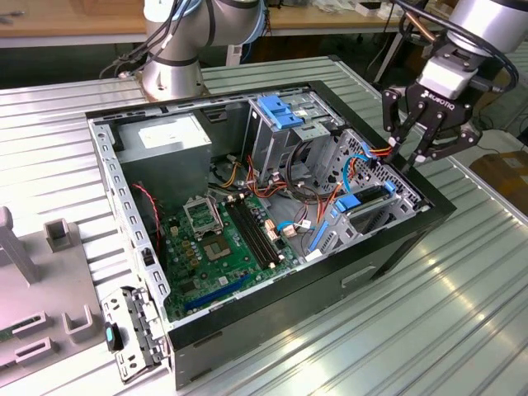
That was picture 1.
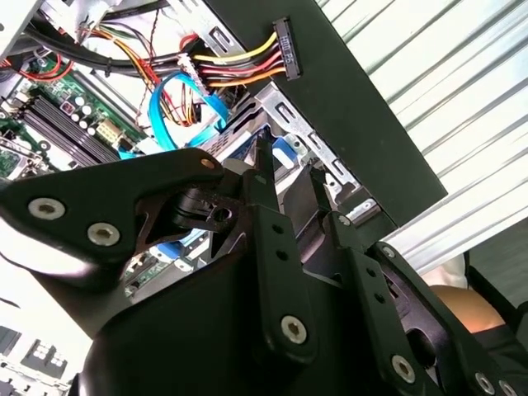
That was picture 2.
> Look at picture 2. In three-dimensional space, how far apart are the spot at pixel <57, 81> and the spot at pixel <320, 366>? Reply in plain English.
The estimated distance from the spot at pixel <320, 366> to the spot at pixel <57, 81> is 13.4 inches.
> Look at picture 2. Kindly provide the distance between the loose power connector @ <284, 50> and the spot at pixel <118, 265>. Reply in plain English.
The 3D distance between the loose power connector @ <284, 50> and the spot at pixel <118, 265> comes to 4.3 inches.
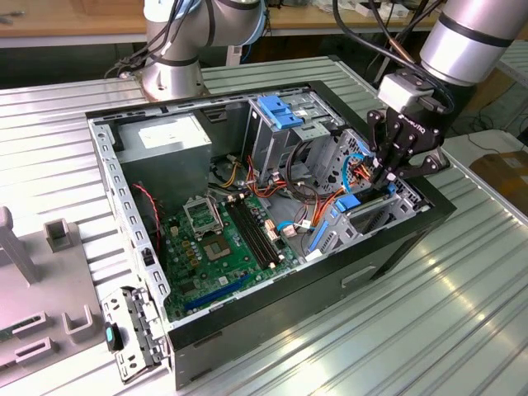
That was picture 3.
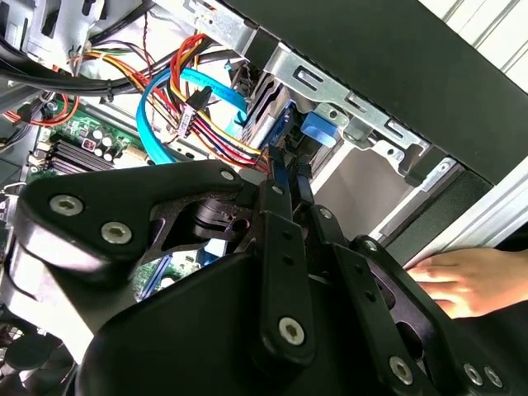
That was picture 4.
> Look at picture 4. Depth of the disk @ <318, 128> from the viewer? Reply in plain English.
The distance between the lens and the disk @ <318, 128> is 5.8 inches.
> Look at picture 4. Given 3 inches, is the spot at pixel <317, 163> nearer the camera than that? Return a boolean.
false
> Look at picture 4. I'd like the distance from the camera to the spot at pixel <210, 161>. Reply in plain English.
From the lens, the spot at pixel <210, 161> is about 4.5 inches away.
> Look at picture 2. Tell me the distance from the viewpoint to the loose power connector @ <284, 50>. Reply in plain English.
The depth of the loose power connector @ <284, 50> is 5.4 inches.
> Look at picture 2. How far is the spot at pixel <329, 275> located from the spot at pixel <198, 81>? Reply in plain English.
Straight-line distance, the spot at pixel <329, 275> to the spot at pixel <198, 81>: 4.3 inches.
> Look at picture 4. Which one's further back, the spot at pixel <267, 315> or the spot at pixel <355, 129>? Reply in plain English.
Of the spot at pixel <267, 315> and the spot at pixel <355, 129>, the one farther from the camera is the spot at pixel <355, 129>.
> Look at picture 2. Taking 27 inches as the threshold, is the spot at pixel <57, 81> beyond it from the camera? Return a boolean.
false
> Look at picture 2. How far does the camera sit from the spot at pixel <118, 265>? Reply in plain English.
The spot at pixel <118, 265> appears at a camera distance of 2.6 inches.
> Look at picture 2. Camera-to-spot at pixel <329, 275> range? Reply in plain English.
The z-distance from the camera to the spot at pixel <329, 275> is 4.1 inches.
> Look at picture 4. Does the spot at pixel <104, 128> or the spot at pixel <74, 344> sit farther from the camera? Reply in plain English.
Comparing the spot at pixel <74, 344> and the spot at pixel <104, 128>, the more distant object is the spot at pixel <104, 128>.
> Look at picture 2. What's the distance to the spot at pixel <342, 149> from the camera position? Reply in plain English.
The camera is separated from the spot at pixel <342, 149> by 7.0 inches.
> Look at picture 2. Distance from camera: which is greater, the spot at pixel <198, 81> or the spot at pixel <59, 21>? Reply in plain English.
Of the pair the spot at pixel <198, 81> and the spot at pixel <59, 21>, the one farther out is the spot at pixel <59, 21>.
